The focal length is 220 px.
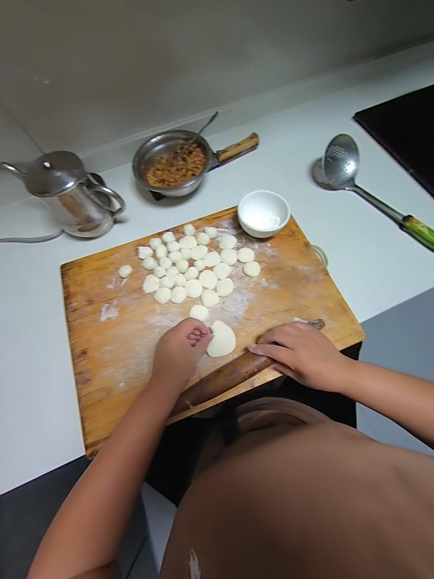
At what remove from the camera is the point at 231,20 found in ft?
2.105

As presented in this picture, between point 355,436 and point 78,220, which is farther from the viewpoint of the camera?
point 78,220

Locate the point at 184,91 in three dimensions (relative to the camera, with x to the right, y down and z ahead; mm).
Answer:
(-116, -712, 786)

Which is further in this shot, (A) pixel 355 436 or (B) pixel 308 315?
(B) pixel 308 315

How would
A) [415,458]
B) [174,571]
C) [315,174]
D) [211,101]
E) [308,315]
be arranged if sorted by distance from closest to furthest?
[174,571] → [415,458] → [308,315] → [315,174] → [211,101]

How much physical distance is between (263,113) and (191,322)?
2.349ft

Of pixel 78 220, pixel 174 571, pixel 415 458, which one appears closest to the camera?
pixel 174 571

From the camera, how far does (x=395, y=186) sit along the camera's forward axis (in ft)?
1.874

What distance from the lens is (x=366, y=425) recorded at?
562 millimetres

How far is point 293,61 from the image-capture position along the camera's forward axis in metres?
0.649

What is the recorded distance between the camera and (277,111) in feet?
2.216

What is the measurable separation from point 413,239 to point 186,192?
503 millimetres

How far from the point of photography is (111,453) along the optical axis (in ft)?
0.869

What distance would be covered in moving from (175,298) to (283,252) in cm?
23.6

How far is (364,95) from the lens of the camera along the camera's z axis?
0.602 meters

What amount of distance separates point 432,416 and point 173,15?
1.108m

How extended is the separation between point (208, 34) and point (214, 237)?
0.708 metres

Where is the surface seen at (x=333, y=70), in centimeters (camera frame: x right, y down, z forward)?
(32.3, -60.7, 60.7)

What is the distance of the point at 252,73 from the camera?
28.22 inches

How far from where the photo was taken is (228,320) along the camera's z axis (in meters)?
0.402

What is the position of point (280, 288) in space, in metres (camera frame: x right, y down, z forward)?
(0.123, -0.001, 0.422)

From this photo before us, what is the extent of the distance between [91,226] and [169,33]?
694 mm

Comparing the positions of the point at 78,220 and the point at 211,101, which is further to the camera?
the point at 211,101
